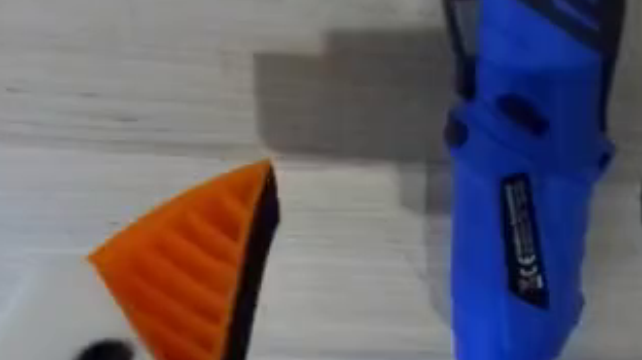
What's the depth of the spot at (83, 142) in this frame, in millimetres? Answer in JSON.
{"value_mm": 286}
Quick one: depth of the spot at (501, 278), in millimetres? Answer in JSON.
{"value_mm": 239}
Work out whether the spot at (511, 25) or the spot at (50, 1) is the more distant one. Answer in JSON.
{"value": "spot at (50, 1)"}
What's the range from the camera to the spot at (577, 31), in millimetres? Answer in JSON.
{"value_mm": 205}
